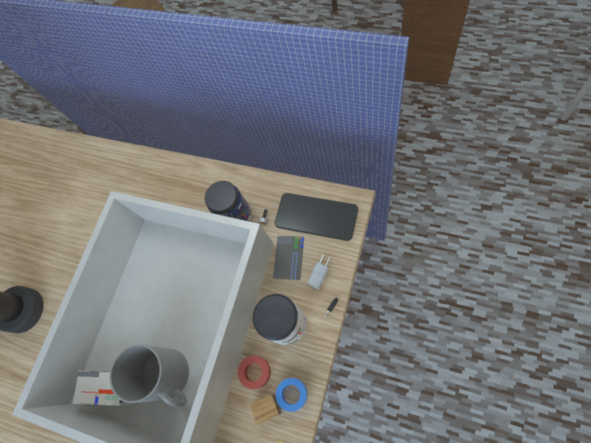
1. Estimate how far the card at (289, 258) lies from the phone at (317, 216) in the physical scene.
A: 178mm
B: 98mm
B
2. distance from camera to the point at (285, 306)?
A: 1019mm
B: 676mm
B
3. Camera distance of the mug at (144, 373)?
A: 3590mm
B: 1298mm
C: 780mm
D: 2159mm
C
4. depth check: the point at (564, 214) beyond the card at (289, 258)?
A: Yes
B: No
A
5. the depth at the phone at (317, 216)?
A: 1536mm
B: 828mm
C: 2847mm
B
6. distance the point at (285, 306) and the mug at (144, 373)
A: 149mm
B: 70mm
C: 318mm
C
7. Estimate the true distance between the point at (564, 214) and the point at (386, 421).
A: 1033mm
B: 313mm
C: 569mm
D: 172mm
A
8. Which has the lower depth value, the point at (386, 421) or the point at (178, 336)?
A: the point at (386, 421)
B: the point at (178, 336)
B
